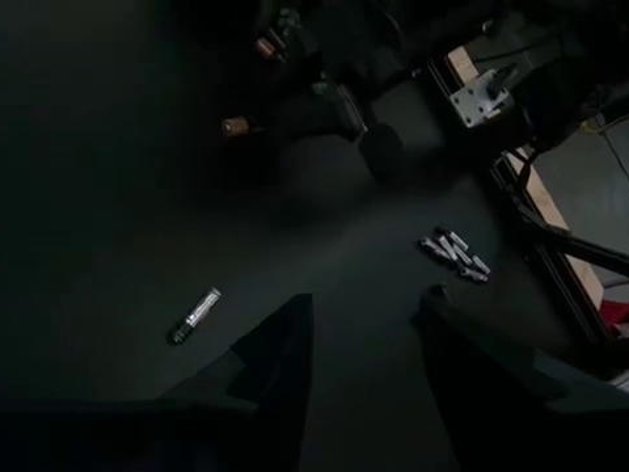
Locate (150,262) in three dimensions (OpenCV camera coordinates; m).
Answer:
(-0.110, 0.018, 0.285)

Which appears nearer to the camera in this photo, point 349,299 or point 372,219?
point 349,299

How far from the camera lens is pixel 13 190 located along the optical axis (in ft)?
0.826

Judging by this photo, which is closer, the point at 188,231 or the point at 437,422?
the point at 188,231

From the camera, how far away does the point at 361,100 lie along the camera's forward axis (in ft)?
1.080

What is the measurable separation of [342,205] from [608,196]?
4027 millimetres

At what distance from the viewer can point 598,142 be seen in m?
3.831

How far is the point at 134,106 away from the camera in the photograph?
0.314 metres

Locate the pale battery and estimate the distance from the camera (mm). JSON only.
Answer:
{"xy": [194, 315], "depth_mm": 287}

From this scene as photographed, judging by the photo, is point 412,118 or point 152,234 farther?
point 412,118

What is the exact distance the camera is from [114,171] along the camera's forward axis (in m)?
0.291

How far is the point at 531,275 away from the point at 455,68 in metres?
0.322

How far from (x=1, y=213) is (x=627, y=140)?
5065 millimetres

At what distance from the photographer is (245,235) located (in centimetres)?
33.6

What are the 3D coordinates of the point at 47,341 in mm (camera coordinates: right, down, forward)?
(-149, 59, 238)

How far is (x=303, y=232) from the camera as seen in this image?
14.64 inches

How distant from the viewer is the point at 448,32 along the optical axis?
0.303 m

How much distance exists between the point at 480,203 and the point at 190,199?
40.6 centimetres
